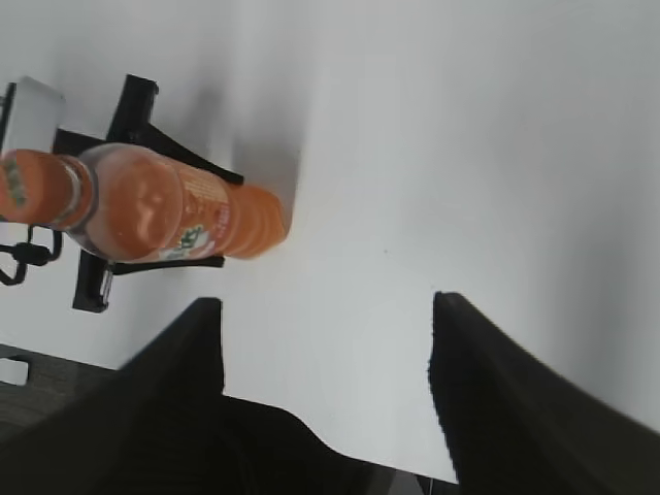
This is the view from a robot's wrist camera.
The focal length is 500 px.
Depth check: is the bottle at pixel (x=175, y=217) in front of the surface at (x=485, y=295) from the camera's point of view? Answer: Yes.
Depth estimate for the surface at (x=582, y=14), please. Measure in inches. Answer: 14.7 inches.
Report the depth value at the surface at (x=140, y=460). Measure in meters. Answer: 0.071 meters.
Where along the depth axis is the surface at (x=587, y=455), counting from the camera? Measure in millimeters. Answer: 62 millimeters.
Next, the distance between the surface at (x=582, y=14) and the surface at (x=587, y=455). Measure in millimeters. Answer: 394 millimeters.
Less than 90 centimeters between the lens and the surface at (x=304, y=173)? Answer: Yes.
